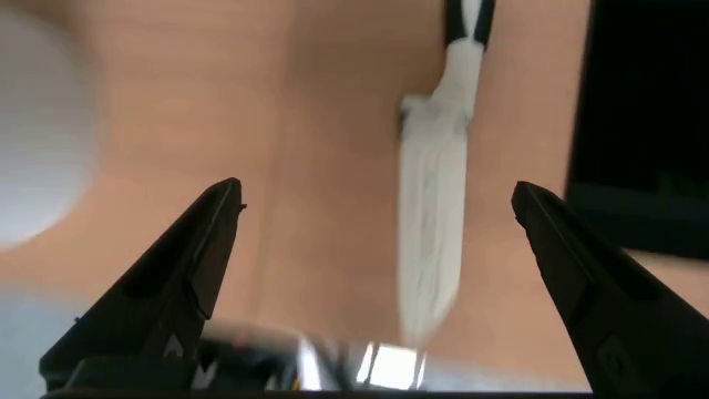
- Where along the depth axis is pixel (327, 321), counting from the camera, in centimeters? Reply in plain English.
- Relative to the camera, pixel (327, 321) sits at a depth of 25.4 cm.
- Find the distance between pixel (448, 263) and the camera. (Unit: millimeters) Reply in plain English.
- Seen from the camera, pixel (448, 263) lies at a depth of 240 mm.
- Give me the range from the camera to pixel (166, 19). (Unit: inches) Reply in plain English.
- Pixel (166, 19) sits 10.7 in from the camera.
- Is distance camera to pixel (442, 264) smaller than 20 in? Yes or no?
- yes
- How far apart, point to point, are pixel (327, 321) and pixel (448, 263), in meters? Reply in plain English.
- The real-world distance between pixel (327, 321) and pixel (448, 263) is approximately 0.093 m.
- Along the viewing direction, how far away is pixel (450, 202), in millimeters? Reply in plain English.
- Measured from the camera, pixel (450, 202) is 242 mm away.
